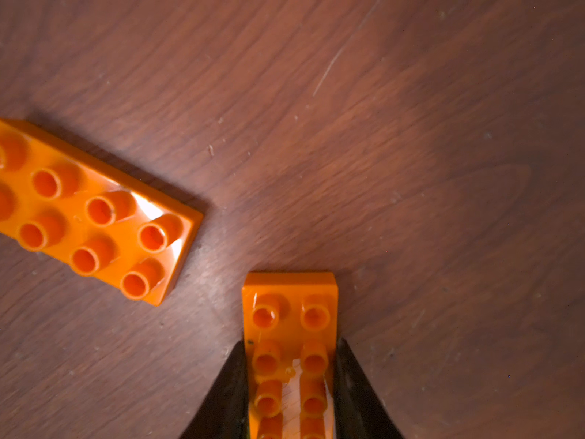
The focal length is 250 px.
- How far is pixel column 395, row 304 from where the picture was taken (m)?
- ~0.095 meters
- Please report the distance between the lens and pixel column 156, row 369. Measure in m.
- ~0.102 meters
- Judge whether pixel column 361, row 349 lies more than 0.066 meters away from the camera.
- yes
